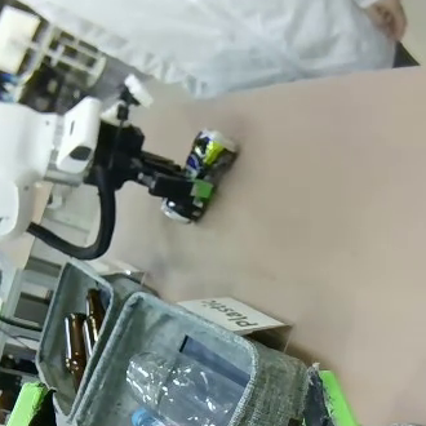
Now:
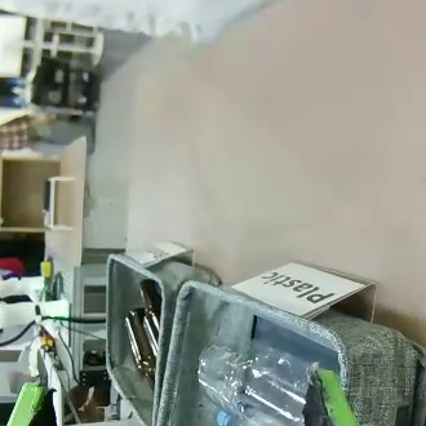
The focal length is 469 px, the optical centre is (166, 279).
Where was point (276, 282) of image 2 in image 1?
[213, 306]
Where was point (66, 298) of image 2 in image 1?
[0, 296]
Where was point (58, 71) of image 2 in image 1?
[53, 81]
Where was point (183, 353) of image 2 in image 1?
[117, 353]
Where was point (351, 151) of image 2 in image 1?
[301, 218]
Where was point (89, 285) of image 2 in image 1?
[24, 291]
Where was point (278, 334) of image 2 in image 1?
[203, 354]
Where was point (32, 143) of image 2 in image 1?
hidden
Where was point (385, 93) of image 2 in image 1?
[340, 179]
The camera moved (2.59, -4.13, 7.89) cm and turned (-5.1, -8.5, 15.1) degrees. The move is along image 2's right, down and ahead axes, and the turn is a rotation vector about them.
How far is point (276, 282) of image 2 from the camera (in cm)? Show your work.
Match in image 1: (213, 306)
Lens distortion: small
With the camera's turn undone = (213, 306) rotated by (5.1, 8.5, -15.1) degrees = (284, 242)
Shift in y = 242 − 282 = -40 px
Pixels from centre = 242 − 279 = -37 px
Depth = (focal length × move down − pixels from centre × move ahead) ÷ shift = (469 × (-4.13) − (-37) × 7.89) ÷ (-40) = (-1936.97 − (-291.93)) ÷ (-40) = -1645.04 ÷ (-40) = 41.1 cm
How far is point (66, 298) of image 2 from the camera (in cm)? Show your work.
Match in image 1: (0, 296)
Lens distortion: too large to triangulate
Depth ≈ 219.0 cm
